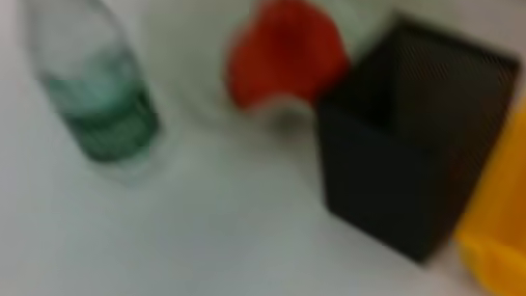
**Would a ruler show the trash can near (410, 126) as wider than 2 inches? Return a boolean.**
True

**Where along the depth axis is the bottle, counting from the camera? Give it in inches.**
It's roughly 14.3 inches from the lens.

